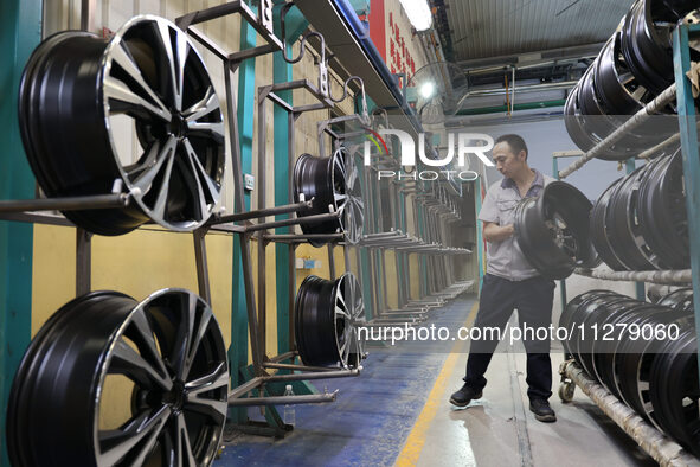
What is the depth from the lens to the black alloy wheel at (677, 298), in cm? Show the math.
Edge pixels: (657, 301), (693, 301)
Real size parallel to the image plane ≈ 23.7 cm
Apparent size = 693 − 657 = 36 px
Focal length ≈ 440 px
Depth = focal length × real size / apparent size = 440 × 23.7 / 36 = 289.7 cm
